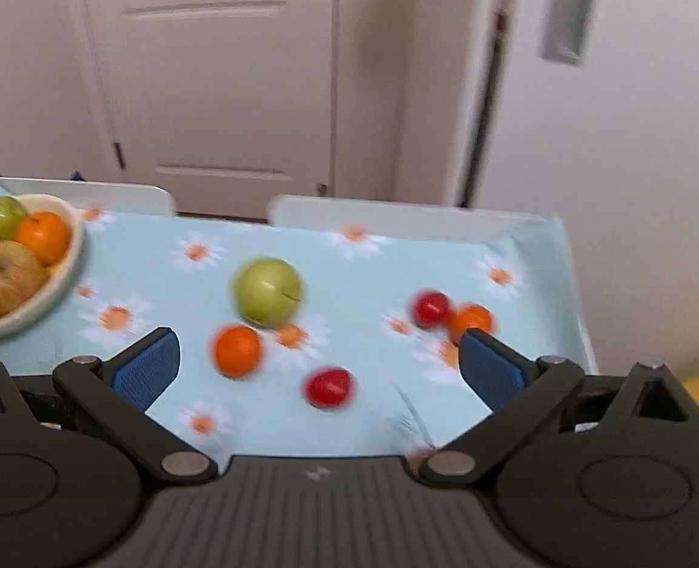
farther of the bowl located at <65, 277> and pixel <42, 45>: pixel <42, 45>
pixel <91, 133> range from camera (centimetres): 129.9
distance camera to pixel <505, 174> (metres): 0.466
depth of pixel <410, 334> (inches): 14.5
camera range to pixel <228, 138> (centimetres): 134.6
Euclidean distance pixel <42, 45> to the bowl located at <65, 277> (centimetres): 105.3
